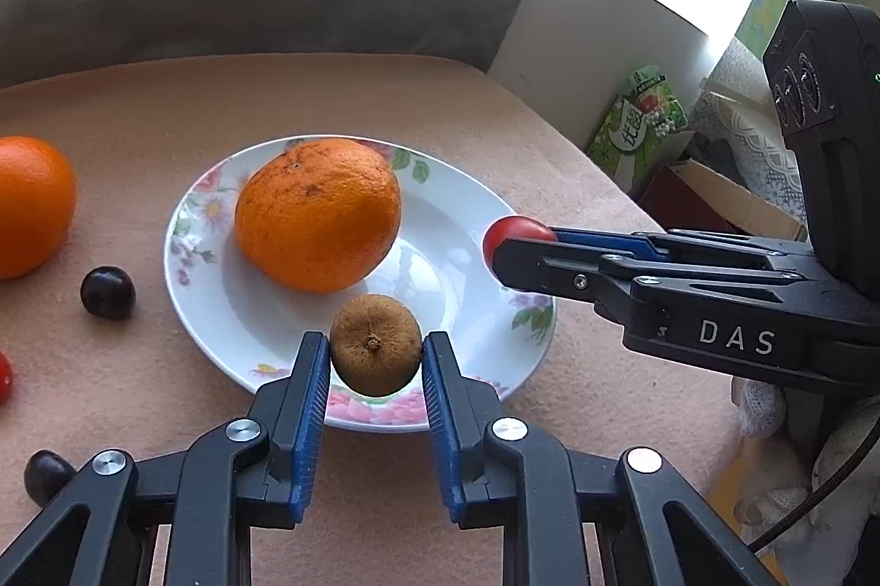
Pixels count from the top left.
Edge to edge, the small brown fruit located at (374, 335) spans 0.024m.
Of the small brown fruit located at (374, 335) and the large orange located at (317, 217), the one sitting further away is the large orange.
